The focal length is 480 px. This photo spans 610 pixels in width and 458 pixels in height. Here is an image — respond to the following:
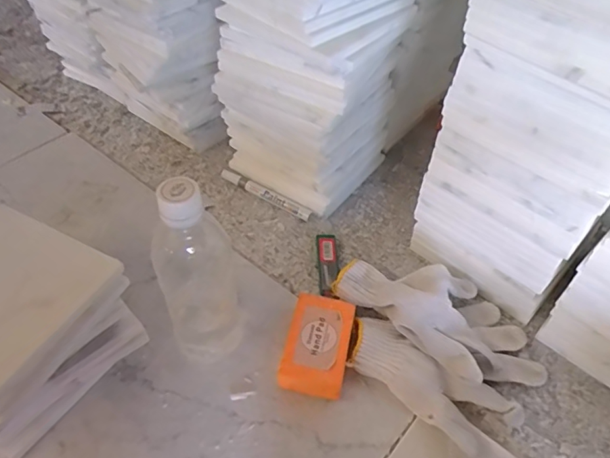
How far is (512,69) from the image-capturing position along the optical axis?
38.3 cm

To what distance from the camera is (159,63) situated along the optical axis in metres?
0.583

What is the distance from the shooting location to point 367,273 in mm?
528

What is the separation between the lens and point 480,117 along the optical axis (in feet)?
1.384

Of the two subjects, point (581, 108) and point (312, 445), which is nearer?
point (581, 108)

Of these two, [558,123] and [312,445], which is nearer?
[558,123]

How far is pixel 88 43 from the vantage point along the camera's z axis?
27.31 inches

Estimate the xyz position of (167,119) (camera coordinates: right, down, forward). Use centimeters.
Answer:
(-19.8, -15.7, 68.7)

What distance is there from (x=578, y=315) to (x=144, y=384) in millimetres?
421

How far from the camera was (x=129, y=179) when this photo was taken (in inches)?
25.67

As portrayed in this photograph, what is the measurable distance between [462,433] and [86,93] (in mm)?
767

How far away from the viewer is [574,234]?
16.54 inches

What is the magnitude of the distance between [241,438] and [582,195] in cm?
35.5

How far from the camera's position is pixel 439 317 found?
0.470 m

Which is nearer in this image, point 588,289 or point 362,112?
point 588,289

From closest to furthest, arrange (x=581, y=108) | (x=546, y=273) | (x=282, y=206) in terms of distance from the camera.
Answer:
(x=581, y=108) < (x=546, y=273) < (x=282, y=206)

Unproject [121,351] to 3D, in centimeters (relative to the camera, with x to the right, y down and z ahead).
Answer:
(-17.4, 11.6, 44.9)

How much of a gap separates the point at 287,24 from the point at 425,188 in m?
0.219

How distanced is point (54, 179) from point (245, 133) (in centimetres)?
28.0

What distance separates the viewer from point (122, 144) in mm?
724

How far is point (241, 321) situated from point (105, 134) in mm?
423

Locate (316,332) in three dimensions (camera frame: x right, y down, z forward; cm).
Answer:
(1.1, 10.0, 46.2)

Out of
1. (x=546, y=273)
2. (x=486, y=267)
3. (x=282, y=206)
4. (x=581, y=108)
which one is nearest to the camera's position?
(x=581, y=108)
